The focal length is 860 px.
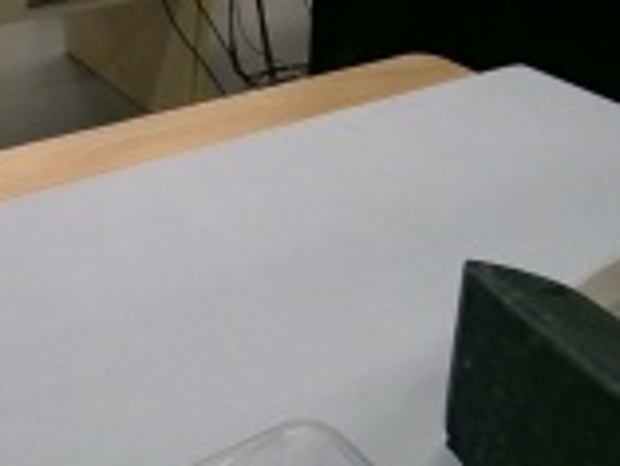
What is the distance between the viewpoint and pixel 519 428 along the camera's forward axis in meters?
0.095

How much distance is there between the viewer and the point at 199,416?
1.150ft

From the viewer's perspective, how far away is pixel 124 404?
349 mm

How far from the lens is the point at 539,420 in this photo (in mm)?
91

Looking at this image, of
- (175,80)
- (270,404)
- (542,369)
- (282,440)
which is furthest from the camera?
(175,80)

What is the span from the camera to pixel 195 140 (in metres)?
0.587

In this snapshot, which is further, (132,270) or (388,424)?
(132,270)

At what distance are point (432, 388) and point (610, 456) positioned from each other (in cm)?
31.1

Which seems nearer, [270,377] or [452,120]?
[270,377]

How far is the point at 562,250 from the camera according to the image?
0.498 meters

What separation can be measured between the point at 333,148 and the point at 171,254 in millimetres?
164

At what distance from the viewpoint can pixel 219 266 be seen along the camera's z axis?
44.3 cm

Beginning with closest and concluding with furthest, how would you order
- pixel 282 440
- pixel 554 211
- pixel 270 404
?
pixel 282 440, pixel 270 404, pixel 554 211

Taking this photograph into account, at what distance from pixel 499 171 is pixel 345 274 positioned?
161 mm

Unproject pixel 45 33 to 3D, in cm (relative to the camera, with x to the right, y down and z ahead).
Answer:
(-70.7, -53.9, 223.5)

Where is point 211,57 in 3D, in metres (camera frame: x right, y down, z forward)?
(-0.208, -0.363, 1.789)

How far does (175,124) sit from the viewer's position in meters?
0.604

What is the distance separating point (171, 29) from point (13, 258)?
137.4cm

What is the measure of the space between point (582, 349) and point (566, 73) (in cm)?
131.0

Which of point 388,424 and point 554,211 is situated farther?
point 554,211

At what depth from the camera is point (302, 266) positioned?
1.487ft

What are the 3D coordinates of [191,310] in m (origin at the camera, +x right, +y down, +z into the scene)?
(-0.057, 0.037, 0.408)

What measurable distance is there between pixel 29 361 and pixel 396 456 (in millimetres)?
159
